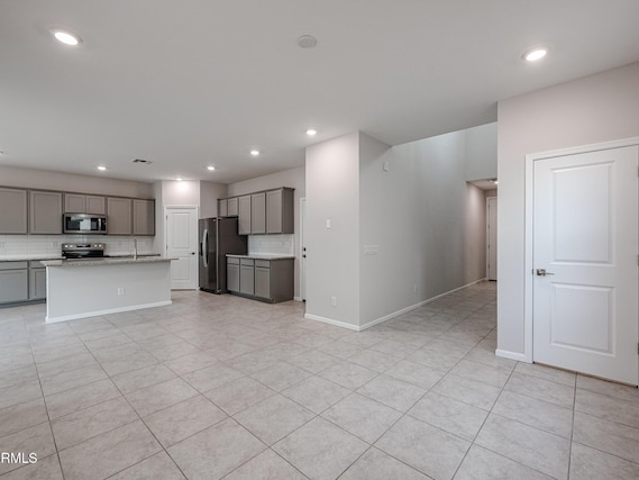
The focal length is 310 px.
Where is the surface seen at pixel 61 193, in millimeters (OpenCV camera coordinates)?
(-5412, -966, 6342)

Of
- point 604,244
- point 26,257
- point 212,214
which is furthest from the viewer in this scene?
point 212,214

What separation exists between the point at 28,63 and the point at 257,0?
213 cm

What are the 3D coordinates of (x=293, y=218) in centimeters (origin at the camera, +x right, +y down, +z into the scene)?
(-55, -45, 642)

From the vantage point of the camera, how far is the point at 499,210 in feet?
10.8

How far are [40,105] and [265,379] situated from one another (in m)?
3.77

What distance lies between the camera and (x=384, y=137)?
4.49m

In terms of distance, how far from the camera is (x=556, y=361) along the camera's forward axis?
3.00 metres

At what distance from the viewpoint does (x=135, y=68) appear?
262cm

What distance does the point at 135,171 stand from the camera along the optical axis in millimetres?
6572

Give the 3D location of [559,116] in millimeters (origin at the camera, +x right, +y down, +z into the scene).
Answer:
(2299, -1183, 2962)

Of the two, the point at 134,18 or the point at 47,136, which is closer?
the point at 134,18

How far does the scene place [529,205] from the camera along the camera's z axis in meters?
3.11

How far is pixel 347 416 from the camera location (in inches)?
86.0

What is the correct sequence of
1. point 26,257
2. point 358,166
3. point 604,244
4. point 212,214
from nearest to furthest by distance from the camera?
point 604,244
point 358,166
point 26,257
point 212,214

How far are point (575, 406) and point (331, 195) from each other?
337cm

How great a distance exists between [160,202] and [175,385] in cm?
603

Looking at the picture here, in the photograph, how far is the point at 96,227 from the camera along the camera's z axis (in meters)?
6.71

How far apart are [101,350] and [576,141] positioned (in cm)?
538

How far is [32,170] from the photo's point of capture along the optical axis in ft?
20.4

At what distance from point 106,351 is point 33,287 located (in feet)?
12.9

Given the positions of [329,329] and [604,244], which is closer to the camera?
[604,244]

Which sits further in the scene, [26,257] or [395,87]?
[26,257]
